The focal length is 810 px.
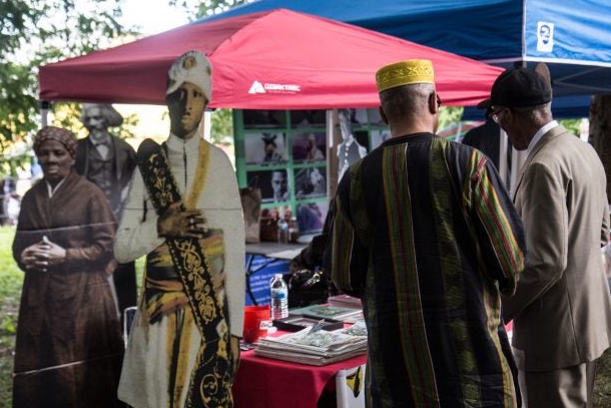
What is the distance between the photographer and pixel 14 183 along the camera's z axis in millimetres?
19304

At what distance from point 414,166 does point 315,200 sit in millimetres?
4200

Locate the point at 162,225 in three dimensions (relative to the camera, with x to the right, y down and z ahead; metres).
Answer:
(-0.55, 0.08, 3.12)

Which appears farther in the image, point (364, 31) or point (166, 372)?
point (364, 31)

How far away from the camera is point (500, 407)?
2.18 m

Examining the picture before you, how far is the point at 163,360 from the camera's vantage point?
308cm

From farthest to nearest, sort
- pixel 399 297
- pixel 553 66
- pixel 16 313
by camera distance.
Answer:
pixel 16 313 → pixel 553 66 → pixel 399 297

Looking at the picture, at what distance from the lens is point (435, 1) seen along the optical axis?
546 centimetres

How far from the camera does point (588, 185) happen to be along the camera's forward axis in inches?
113

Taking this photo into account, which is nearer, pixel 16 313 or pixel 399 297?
pixel 399 297

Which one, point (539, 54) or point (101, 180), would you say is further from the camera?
point (539, 54)

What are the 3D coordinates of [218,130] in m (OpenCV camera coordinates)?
(-1.45, -1.22, 13.50)

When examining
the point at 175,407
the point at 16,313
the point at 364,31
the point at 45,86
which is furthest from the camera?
the point at 16,313

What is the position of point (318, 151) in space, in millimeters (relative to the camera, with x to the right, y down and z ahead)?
(99, -413, 6380)

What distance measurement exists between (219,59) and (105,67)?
67 cm

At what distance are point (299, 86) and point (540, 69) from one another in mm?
1887

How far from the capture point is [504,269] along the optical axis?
214 centimetres

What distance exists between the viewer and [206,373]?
305 centimetres

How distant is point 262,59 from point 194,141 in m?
0.53

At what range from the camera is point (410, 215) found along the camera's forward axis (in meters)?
2.18

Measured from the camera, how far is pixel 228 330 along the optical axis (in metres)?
3.07

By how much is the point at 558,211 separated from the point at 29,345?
2581 mm

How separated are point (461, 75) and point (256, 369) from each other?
200cm
